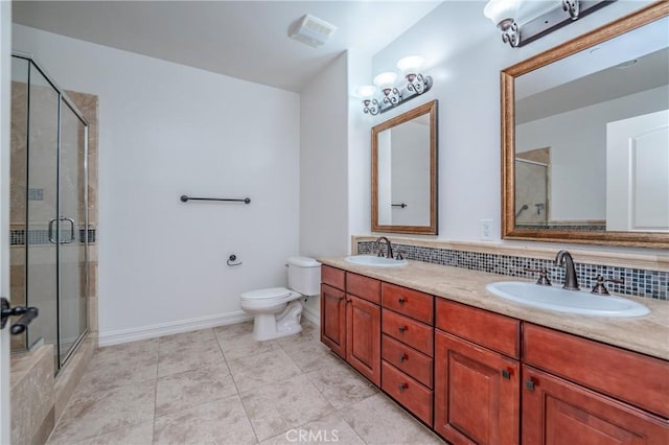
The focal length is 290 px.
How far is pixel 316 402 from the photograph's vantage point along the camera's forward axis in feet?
5.42

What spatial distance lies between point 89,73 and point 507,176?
3.19m

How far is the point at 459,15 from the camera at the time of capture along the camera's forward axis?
179 centimetres

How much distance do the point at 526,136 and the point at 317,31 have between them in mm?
1659

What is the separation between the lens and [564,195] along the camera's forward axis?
1351mm

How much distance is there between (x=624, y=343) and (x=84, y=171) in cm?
325

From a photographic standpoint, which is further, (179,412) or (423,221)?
(423,221)

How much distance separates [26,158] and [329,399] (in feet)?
7.76

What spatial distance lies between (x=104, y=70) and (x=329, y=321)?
276cm

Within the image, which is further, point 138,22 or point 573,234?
point 138,22

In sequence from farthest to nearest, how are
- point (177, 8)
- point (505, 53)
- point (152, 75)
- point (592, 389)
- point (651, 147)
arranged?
point (152, 75) → point (177, 8) → point (505, 53) → point (651, 147) → point (592, 389)

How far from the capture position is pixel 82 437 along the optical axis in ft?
4.60

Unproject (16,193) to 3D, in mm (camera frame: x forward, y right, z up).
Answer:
(1726, -1910, 172)

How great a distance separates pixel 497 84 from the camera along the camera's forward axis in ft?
5.27

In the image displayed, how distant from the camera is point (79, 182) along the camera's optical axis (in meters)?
2.27

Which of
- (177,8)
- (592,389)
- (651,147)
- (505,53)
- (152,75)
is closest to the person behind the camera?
(592,389)

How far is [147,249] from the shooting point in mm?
2562

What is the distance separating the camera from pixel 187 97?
107 inches

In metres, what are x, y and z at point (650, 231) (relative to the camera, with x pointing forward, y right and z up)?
(1.10, 1.21, -0.03)

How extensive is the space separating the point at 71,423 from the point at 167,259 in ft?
4.45

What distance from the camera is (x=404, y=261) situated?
2021 mm

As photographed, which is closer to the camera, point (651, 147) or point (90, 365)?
point (651, 147)

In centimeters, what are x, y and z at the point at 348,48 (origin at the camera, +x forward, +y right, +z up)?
(243, 12, 147)
